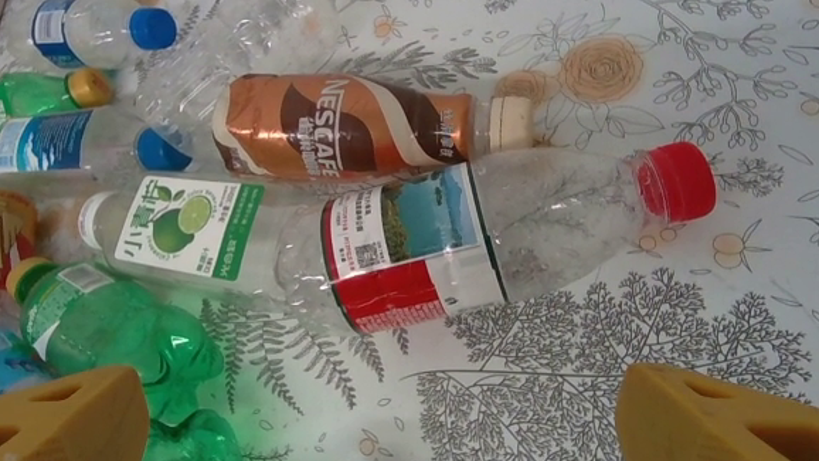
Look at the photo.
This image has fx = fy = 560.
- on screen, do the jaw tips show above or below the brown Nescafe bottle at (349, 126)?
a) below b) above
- a)
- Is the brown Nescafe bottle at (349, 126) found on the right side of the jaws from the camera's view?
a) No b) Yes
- a)
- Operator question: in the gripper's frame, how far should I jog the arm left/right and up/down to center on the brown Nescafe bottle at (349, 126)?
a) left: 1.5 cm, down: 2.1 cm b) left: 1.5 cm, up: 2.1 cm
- a)
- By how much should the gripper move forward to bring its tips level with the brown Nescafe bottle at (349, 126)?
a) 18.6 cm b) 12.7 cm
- a)
